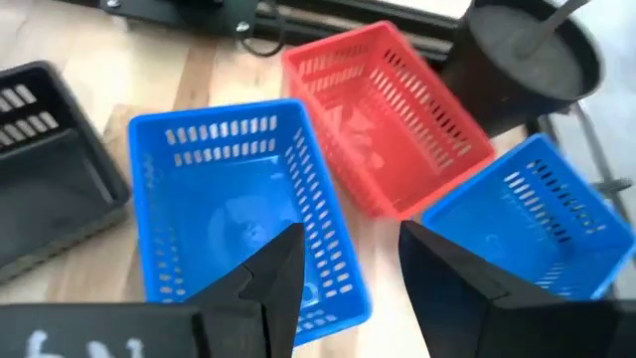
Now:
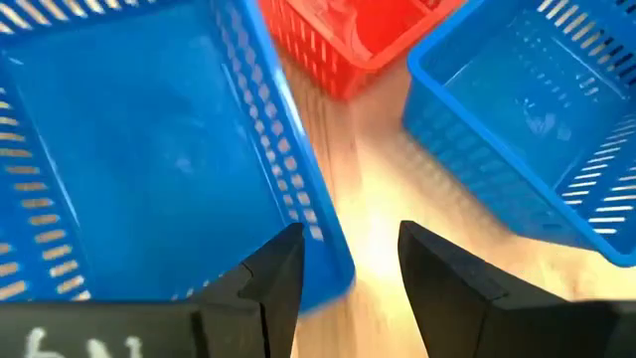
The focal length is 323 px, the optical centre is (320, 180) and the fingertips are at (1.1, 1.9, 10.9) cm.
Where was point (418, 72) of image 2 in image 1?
[428, 224]
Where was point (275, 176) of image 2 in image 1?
[317, 259]
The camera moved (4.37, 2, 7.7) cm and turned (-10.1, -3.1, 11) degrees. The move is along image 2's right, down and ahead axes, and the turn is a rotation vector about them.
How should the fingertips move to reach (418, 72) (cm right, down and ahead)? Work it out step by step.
In image 1: (428, 224)
Lens distortion: small
Corrected for the turn = (428, 224) rotated by (10.1, 3.1, -11) degrees = (448, 144)
Shift in y = 144 - 72 = 72 px
Pixels from centre = 144 - 180 = -36 px
Depth = (focal length · move down - pixels from centre · move ahead) / shift = (323 · 2 - (-36) · 7.7) / 72 = (646 - (-277.2)) / 72 = 923.2 / 72 = 12.8 cm
Right of the camera = (x - centre x) · depth / focal length = (418 - 320) · 12.8 / 323 = 3.9 cm
Down from the camera = (y - centre y) · depth / focal length = (72 - 180) · 12.8 / 323 = -4.3 cm
Offset = (right, down, depth) - fingertips = (3.9, -4.3, 12.8) - (1.1, 1.9, 10.9) = (2.8, -6.2, 1.9) cm
Between the fingers? no
